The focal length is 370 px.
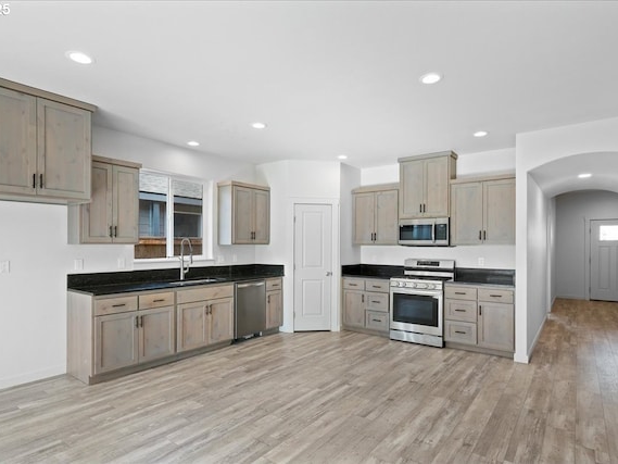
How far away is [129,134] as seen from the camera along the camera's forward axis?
4623mm

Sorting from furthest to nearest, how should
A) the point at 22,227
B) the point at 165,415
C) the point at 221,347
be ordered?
the point at 221,347 > the point at 22,227 > the point at 165,415

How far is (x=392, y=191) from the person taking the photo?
6010 millimetres

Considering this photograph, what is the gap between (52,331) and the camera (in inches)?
155

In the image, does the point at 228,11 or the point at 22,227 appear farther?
the point at 22,227

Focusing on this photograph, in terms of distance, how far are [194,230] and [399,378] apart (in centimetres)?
353

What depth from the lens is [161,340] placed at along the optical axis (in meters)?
4.25

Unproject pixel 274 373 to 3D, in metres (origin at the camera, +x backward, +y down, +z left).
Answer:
(-4.07, 1.56, 0.38)

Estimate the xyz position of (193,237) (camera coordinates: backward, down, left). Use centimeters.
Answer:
(-557, 8, 174)

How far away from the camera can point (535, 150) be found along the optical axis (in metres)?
4.43

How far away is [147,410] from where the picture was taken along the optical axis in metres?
3.15

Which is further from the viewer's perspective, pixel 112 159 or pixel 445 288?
pixel 445 288

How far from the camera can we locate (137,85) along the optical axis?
3.21m

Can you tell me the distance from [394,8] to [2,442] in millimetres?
3916

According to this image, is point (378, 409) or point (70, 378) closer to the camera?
point (378, 409)

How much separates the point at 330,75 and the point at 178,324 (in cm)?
329

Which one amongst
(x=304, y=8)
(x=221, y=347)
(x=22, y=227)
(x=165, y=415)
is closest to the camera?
(x=304, y=8)

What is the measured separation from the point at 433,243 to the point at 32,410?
498cm

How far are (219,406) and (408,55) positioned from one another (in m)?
3.23

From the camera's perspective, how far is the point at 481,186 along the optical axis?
510 cm

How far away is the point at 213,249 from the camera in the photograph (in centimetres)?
570

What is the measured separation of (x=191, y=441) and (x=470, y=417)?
2.22m

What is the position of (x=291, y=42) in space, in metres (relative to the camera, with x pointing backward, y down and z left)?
(-2.53, -1.29, 0.12)
